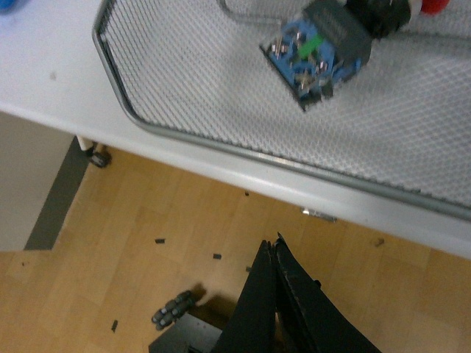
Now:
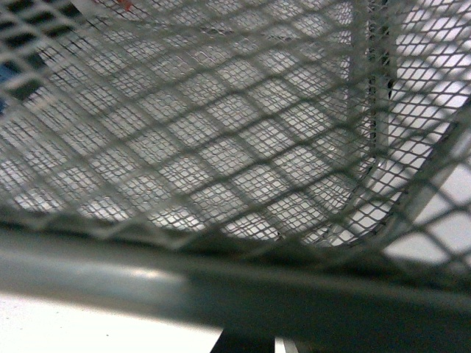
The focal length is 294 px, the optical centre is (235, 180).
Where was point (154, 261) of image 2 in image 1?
moved
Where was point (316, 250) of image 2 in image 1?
on the gripper
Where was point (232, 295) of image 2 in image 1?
moved
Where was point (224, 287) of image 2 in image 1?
moved
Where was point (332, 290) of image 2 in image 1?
on the gripper
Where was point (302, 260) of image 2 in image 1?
on the gripper
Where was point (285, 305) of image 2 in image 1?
on the gripper
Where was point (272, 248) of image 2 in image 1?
on the gripper
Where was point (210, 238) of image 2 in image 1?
moved
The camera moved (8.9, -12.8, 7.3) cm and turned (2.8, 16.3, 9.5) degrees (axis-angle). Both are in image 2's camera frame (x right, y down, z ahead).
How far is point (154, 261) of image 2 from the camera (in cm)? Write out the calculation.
In image 1: it moved, so can't triangulate
Depth ≈ 5.8 cm
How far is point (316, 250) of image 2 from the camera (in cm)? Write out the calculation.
In image 1: it moves with the camera, so can't triangulate
Depth ≈ 6.0 cm
